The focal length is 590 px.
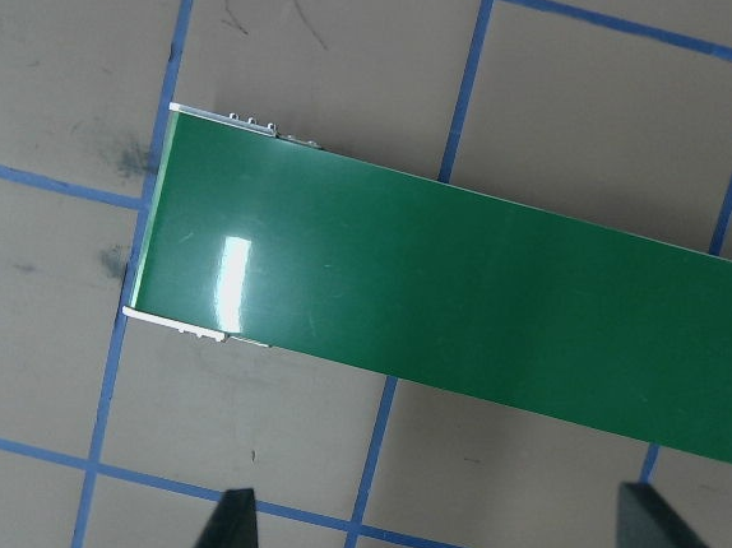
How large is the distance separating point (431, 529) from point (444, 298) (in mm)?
228

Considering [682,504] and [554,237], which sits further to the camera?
[682,504]

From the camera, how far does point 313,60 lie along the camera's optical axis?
49.8cm

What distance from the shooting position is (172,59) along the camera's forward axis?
0.502m

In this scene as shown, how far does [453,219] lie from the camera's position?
0.435 metres

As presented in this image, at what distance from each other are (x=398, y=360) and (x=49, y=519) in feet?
1.183

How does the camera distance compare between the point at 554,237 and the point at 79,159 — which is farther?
the point at 79,159

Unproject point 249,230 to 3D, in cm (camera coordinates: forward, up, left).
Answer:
(44.1, 3.3, 8.6)

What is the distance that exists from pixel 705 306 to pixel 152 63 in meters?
0.484

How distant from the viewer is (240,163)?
43.7 centimetres

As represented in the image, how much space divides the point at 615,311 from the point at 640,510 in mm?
334

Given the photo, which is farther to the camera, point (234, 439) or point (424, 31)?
point (234, 439)

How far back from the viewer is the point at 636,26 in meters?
0.485

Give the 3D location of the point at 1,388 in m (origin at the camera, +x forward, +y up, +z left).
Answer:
(0.530, -0.101, 0.321)

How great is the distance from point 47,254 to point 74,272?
27mm

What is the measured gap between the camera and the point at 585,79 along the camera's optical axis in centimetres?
49.0

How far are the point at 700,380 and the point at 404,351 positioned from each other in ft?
0.746

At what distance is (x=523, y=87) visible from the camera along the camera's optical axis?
1.616 ft

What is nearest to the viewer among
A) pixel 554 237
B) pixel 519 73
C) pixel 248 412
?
pixel 554 237

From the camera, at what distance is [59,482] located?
535mm

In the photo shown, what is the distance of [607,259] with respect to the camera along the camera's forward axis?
0.434 m

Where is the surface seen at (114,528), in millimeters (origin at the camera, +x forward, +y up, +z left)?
(537, -230, 227)

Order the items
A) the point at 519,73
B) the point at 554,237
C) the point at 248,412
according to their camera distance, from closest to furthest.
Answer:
the point at 554,237
the point at 519,73
the point at 248,412
